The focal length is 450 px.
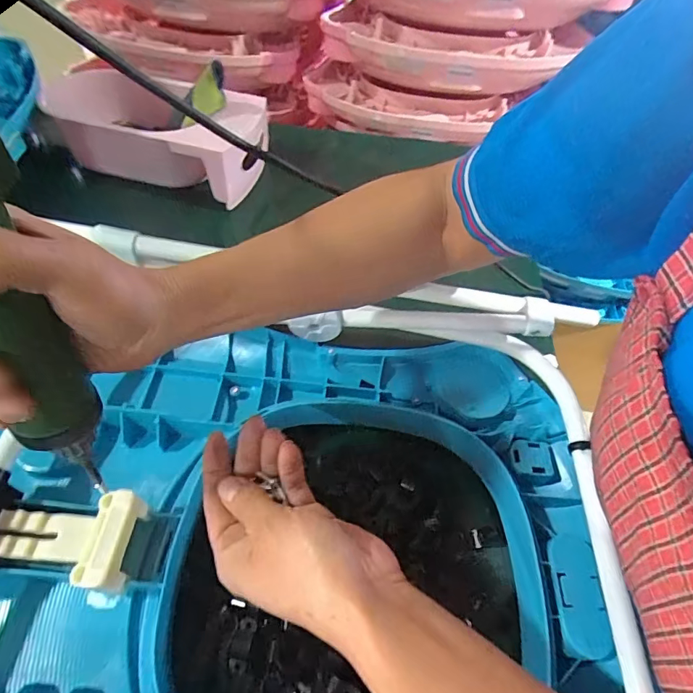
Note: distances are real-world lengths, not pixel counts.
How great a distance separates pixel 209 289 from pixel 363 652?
0.620 feet

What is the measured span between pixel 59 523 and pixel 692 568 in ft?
1.22

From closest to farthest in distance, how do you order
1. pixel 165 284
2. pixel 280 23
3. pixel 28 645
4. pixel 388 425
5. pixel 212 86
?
pixel 165 284
pixel 28 645
pixel 388 425
pixel 212 86
pixel 280 23

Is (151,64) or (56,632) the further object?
(151,64)

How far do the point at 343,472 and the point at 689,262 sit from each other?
0.30m

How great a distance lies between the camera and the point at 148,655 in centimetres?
29.4

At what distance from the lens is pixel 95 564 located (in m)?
0.29

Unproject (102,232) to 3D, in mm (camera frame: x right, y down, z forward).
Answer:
(-205, -96, 375)

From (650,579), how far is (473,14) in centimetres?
72.6

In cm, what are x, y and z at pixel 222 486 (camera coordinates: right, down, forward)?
(-7.7, 8.7, 27.7)

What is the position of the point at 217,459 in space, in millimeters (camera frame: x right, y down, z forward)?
(-84, 74, 291)

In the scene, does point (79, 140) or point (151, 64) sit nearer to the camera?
point (79, 140)

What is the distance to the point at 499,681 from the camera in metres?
0.20

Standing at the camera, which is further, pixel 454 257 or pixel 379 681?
pixel 454 257

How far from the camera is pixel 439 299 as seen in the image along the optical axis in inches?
15.71

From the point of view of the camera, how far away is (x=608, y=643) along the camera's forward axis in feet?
1.03

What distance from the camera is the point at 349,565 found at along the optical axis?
8.68 inches

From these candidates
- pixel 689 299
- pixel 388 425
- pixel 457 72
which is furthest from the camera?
pixel 457 72

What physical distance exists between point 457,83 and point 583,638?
0.71 metres

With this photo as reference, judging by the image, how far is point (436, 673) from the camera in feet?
0.64

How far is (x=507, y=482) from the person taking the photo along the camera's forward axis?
38.0cm

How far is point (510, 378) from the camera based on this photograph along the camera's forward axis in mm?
427

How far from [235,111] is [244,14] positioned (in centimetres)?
33.7
